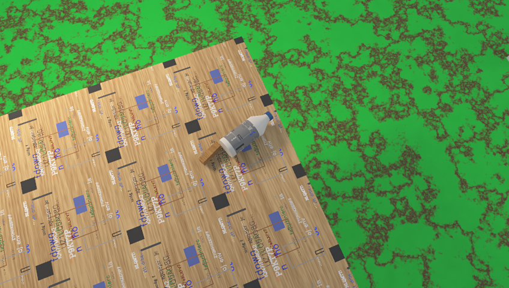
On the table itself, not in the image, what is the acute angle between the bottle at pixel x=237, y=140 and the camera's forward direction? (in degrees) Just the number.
51
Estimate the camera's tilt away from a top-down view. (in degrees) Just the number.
21
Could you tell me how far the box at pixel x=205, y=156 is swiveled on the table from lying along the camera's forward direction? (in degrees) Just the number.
42
